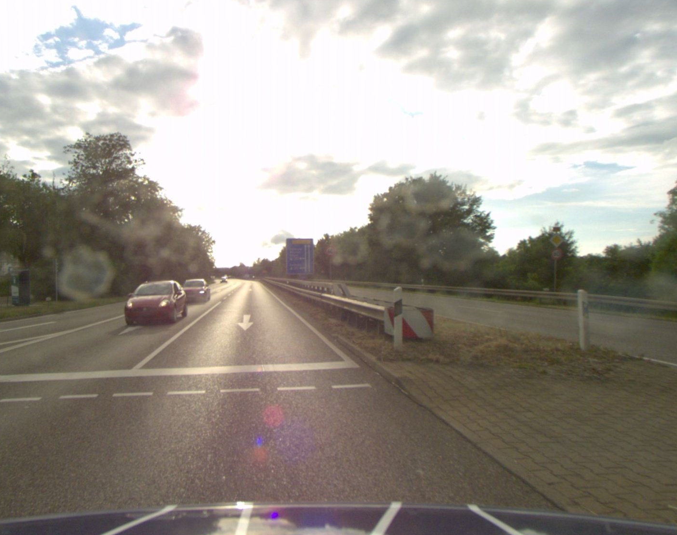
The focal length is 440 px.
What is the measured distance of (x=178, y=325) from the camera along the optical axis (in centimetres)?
1400

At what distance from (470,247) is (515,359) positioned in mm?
47632

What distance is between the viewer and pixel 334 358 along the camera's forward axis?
27.9 ft

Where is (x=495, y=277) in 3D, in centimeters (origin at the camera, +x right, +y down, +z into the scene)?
(1760, 130, 5639)

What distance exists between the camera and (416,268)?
4933cm

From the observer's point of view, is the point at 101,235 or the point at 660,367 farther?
the point at 101,235

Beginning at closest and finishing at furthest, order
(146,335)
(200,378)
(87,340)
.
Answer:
(200,378)
(87,340)
(146,335)

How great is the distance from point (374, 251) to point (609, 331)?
44805 millimetres

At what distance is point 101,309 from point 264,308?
9.62 meters

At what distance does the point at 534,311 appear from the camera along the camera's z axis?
2249cm

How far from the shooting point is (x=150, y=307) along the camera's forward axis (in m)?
13.2

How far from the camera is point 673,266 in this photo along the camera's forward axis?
74.1 feet

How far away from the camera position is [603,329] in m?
15.3

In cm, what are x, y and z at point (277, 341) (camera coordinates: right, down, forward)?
(-157, 182, 1055)

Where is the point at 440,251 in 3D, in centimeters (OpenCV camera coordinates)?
(931, -148, 4581)

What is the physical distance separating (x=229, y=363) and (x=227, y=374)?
0.96 meters

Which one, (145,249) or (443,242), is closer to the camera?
(443,242)

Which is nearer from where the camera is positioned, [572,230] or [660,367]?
[660,367]

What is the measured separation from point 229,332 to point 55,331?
6.18 metres

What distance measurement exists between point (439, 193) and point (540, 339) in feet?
124

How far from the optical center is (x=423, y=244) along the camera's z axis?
148 feet

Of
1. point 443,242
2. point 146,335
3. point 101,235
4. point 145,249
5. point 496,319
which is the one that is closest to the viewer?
point 146,335

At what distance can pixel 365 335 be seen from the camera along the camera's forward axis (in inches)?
424
